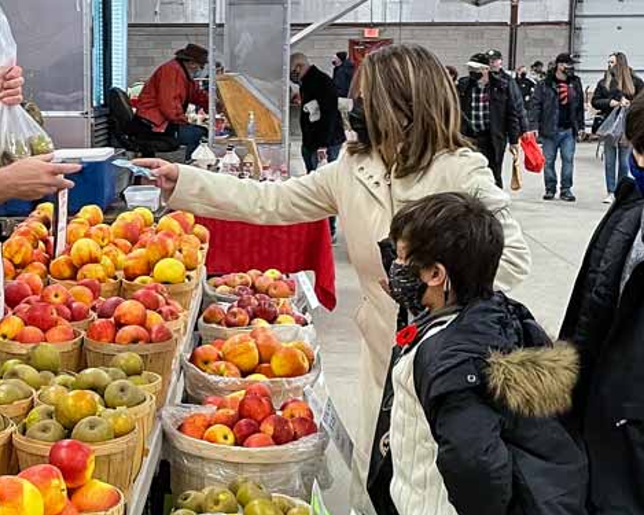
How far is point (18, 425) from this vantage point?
2265 millimetres

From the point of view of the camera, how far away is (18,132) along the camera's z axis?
3028 millimetres

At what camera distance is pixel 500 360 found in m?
2.15

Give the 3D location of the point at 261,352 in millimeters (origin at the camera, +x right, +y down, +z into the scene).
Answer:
(-188, 293, 3687)

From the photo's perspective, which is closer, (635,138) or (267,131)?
(635,138)

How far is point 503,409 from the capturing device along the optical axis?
2193 millimetres

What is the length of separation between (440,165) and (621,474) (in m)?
0.92

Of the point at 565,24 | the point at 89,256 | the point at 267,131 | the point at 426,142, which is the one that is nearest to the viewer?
the point at 426,142

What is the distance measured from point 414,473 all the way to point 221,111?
6.83 m

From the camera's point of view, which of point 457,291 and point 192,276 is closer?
point 457,291

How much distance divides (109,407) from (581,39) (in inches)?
931

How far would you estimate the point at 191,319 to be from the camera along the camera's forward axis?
161 inches

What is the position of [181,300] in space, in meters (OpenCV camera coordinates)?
(-0.45, 0.14, 3.81)

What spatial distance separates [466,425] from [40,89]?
724 centimetres

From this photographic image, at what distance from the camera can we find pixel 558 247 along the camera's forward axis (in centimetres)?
1123

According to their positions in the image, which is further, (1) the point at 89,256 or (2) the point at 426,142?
(1) the point at 89,256

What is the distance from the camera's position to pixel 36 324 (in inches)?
116

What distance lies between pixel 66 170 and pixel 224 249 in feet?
12.5

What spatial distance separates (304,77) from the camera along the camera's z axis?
1170cm

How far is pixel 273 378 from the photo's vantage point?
359cm

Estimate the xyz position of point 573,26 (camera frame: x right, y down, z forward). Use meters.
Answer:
(5.08, -4.67, 24.86)

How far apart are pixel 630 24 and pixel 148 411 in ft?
78.7

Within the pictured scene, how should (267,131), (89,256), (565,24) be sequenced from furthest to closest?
(565,24), (267,131), (89,256)
